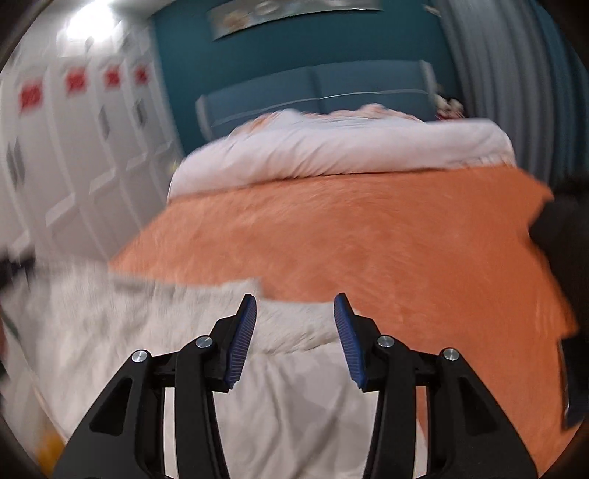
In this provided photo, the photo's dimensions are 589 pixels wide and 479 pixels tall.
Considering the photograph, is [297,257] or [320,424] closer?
[320,424]

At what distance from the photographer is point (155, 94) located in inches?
57.72

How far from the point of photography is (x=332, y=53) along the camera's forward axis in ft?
4.18

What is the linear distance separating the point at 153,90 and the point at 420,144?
2.17m

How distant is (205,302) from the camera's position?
0.36m

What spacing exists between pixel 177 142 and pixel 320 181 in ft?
5.89

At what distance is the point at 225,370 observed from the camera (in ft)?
0.22

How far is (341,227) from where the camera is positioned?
20.05 inches

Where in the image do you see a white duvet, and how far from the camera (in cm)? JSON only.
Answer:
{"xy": [331, 151], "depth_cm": 76.4}

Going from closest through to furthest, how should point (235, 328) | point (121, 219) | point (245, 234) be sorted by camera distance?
point (235, 328)
point (245, 234)
point (121, 219)

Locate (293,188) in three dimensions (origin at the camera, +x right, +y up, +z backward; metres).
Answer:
(-0.005, 0.183, -0.792)

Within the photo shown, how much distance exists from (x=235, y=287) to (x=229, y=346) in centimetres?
31.3

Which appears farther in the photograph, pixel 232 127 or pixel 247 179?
pixel 232 127

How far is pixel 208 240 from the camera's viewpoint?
601 mm

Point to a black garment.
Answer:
[563, 236]

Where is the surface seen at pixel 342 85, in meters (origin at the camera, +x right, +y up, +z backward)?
(0.351, 1.123, -1.347)

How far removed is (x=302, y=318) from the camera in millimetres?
281

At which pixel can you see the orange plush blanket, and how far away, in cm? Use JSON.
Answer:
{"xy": [368, 240], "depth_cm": 44.5}

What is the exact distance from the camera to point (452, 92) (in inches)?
51.71

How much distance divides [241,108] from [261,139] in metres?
0.92
